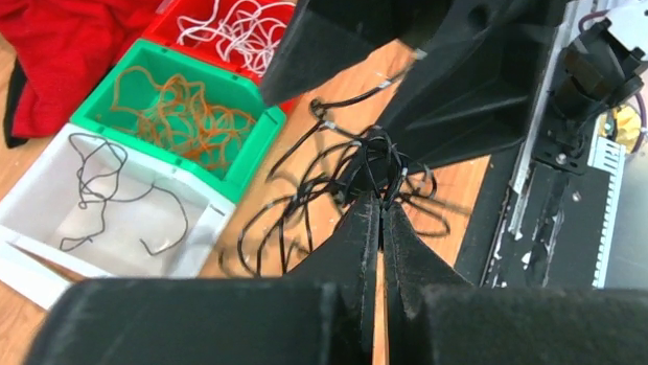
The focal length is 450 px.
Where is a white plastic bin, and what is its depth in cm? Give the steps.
Location: (41, 215)
Edge pixels: (23, 175), (208, 254)
Span in pixels = √((208 - 23)² + (254 - 175)²) = 201 px
True span ≈ 18.6 cm
Distance from the camera = focal length · true span / span in pixels = 450 · 18.6 / 201 = 41.6 cm
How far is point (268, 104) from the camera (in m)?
0.208
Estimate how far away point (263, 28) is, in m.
0.566
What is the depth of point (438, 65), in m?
0.146
